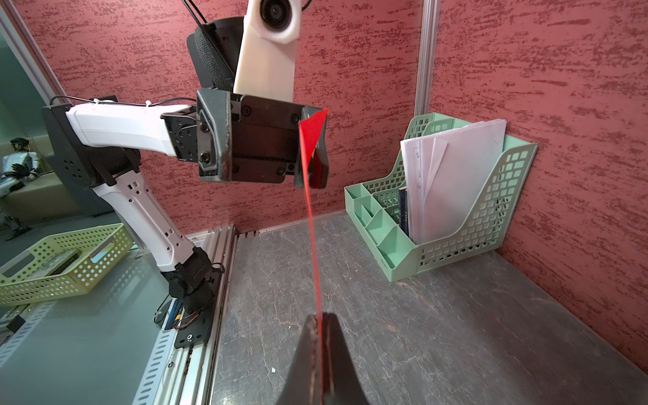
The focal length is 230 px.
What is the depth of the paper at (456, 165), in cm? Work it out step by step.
Real size ≈ 22.0 cm
Edges: (453, 129), (461, 224)
Size in pixels = √((461 − 453)² + (224 − 129)²) = 95 px
Depth = focal length × real size / size in pixels = 230 × 22.0 / 95 = 53.3 cm
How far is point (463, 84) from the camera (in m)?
0.618
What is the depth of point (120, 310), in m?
0.582
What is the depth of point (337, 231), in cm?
74.3
